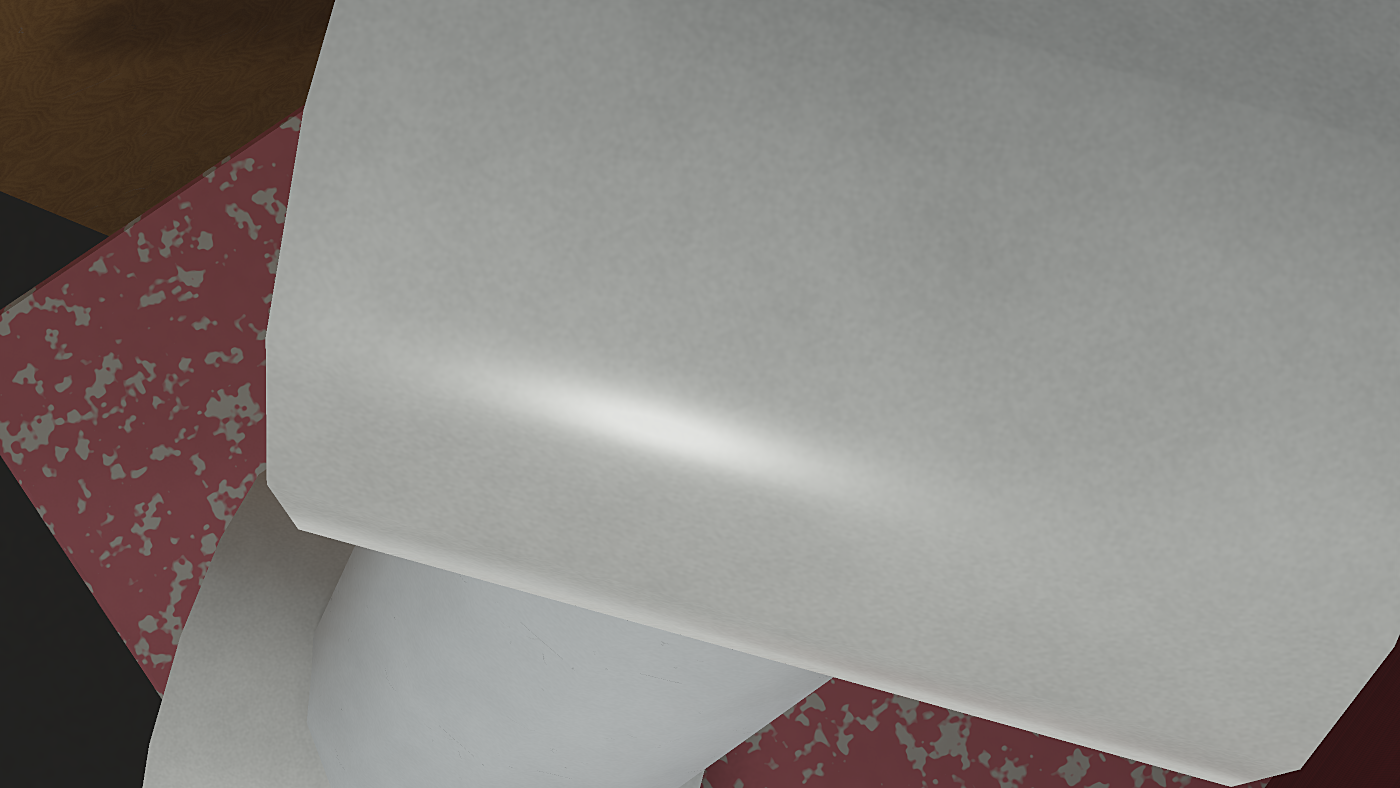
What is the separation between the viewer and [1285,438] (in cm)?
18.4

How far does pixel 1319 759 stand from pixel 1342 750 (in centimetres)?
1.3

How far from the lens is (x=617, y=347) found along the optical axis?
18.8 centimetres

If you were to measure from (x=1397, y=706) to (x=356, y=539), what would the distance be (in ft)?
1.37

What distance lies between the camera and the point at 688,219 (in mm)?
183

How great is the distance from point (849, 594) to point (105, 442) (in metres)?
0.47

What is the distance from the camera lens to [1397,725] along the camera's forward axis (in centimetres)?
55.5

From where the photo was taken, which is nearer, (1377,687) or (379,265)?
(379,265)

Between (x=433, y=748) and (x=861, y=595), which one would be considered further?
(x=433, y=748)

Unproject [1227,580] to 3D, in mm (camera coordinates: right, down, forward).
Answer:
(51, 18, 190)

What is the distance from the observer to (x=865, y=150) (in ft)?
0.60

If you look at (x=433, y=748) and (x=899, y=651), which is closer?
(x=899, y=651)

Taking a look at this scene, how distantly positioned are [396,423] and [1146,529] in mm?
74

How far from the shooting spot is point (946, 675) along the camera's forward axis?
8.29 inches

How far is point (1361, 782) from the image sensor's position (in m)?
0.55

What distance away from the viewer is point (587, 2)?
18.4 centimetres

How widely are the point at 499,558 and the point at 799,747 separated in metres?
0.42

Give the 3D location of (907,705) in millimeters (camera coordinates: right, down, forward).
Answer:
(65, 98, 621)

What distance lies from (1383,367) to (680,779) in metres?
0.18

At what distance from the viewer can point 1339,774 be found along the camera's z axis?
570 millimetres

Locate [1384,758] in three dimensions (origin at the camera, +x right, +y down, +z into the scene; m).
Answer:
(0.190, 0.101, 0.548)

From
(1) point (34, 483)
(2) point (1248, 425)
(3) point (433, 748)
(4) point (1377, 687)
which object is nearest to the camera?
(2) point (1248, 425)

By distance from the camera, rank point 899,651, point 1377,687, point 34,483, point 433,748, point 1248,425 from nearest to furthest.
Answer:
point 1248,425
point 899,651
point 433,748
point 1377,687
point 34,483
